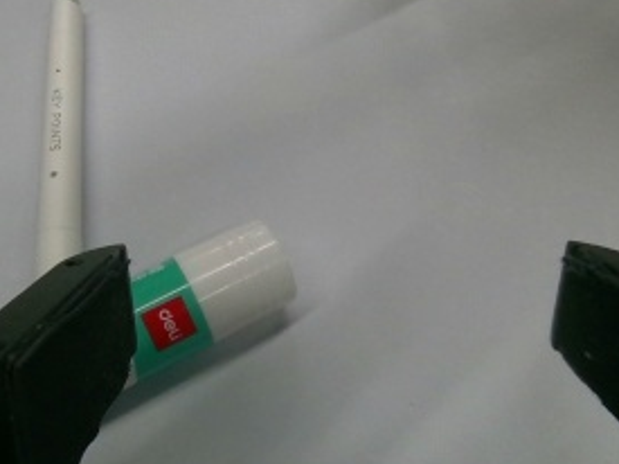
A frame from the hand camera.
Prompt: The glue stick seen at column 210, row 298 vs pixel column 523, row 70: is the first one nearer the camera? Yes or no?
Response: Yes.

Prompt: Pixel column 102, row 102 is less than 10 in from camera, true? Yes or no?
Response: Yes.

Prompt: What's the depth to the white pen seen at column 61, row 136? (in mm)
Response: ~158 mm.

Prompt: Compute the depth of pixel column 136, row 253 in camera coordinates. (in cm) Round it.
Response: ~15 cm.

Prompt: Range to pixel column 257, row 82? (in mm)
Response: ~196 mm.

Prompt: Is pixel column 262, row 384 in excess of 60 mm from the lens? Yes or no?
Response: Yes.

